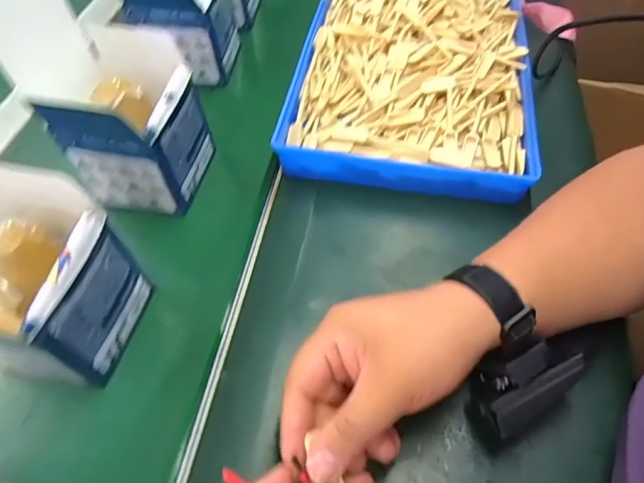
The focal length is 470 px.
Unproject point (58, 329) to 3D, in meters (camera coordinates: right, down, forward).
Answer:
(-0.145, 0.047, 0.295)

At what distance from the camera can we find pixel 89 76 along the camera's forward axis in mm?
362

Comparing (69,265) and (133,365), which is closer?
(69,265)

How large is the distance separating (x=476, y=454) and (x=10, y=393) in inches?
12.49

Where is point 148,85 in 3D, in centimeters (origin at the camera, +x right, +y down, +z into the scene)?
(-13.3, -12.3, 38.0)

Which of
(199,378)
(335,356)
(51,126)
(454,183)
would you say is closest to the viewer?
(335,356)

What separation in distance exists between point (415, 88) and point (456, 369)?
11.21 inches

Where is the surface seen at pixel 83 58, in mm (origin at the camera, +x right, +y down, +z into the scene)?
(-177, -139, 369)

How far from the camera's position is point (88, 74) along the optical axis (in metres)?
0.363

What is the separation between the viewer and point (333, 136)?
1.436 feet

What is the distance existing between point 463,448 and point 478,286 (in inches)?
4.43

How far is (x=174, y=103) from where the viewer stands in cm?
36.8

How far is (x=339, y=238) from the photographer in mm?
398

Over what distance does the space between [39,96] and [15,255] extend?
0.102 meters

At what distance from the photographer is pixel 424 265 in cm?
38.1

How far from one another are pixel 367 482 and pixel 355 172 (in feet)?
0.764

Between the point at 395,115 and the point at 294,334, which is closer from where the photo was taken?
the point at 294,334

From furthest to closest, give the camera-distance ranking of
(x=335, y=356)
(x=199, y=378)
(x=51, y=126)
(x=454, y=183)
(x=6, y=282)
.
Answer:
(x=199, y=378), (x=454, y=183), (x=51, y=126), (x=6, y=282), (x=335, y=356)

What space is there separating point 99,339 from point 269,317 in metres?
0.110

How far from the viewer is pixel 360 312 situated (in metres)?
0.281

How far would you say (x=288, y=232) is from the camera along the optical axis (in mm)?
413

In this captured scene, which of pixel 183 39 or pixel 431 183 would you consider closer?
pixel 431 183

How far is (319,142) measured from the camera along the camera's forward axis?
1.439 ft
